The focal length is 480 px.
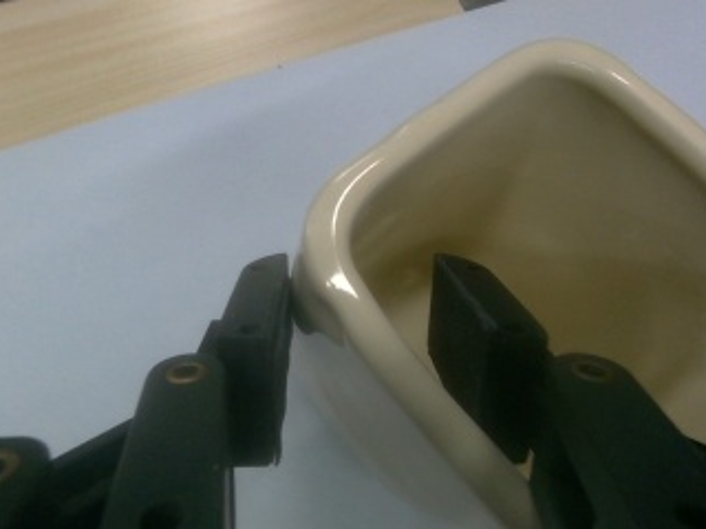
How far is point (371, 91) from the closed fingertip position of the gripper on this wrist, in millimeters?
135

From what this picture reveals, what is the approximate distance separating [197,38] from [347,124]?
10.1 cm

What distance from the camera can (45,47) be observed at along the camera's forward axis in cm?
22.2

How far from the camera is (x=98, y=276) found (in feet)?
0.549

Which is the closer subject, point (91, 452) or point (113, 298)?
point (91, 452)

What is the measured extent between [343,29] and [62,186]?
6.61 inches

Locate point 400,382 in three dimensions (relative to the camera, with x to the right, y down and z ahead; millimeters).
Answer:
(7, 19, 78)

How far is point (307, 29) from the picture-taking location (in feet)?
0.839

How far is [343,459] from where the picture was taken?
0.536 ft

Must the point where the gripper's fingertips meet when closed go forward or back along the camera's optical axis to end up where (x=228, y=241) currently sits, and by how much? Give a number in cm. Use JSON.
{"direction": "forward", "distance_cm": 6.8}

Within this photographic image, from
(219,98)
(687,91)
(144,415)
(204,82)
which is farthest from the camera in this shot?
(687,91)

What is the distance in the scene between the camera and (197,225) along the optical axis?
0.594ft

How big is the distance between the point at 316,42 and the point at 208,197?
0.121 metres

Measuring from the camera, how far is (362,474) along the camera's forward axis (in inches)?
6.41

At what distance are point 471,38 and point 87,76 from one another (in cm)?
19.0

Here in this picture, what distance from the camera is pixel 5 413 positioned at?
147 mm

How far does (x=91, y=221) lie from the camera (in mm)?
174

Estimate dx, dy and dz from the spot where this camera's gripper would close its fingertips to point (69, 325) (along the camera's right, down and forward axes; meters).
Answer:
(-0.101, 0.015, 0.047)

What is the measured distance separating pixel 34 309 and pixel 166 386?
0.129 meters

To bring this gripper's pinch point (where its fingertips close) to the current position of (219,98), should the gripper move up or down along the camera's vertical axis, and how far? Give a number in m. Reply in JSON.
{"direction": "up", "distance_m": 0.079}

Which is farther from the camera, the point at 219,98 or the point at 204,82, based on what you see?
the point at 204,82

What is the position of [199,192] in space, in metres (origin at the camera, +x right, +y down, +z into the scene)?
(-0.061, -0.029, 0.186)

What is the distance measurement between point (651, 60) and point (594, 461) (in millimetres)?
271

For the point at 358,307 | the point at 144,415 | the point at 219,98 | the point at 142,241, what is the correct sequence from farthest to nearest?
the point at 219,98
the point at 142,241
the point at 358,307
the point at 144,415

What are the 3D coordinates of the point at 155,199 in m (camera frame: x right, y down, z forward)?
(-0.078, -0.026, 0.182)

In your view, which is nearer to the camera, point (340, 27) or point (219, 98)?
point (219, 98)

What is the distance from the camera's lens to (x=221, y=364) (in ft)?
0.228
